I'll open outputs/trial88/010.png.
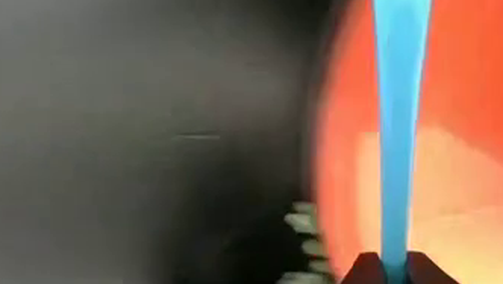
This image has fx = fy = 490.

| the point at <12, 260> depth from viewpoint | 20.8 cm. |
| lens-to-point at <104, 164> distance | 18.4 cm. |
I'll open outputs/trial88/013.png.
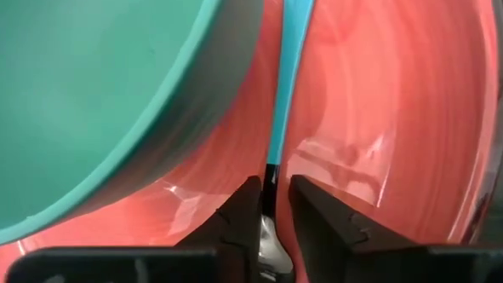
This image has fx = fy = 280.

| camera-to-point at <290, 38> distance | 11.2 cm. |
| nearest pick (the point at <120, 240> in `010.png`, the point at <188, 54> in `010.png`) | The point at <188, 54> in `010.png`. |
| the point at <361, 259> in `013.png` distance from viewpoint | 5.3 cm. |
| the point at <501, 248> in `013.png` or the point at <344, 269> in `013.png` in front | The point at <501, 248> in `013.png`. |
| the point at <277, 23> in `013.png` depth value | 11.3 cm. |
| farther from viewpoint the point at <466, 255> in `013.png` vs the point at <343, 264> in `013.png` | The point at <343, 264> in `013.png`. |
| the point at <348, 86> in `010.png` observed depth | 15.9 cm. |
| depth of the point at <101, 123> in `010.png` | 17.6 cm. |
